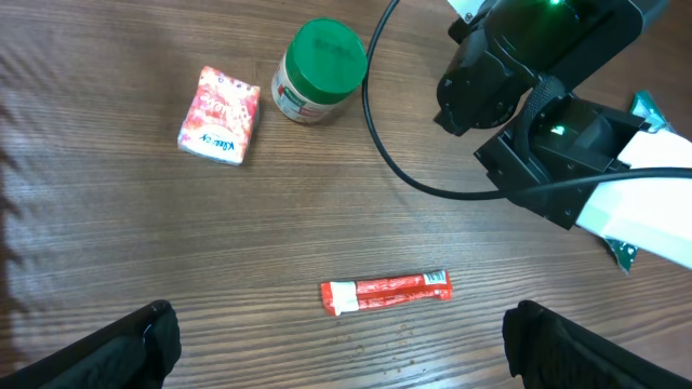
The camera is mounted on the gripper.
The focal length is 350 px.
Still short of the red sachet near 349,296 after the jaws advance 8.4 centimeters straight ahead?
[A] Yes [B] No
[A] Yes
What lateral offset do the fingertips have to make up to be aligned with the red sachet near 349,296?
0.4 centimeters right
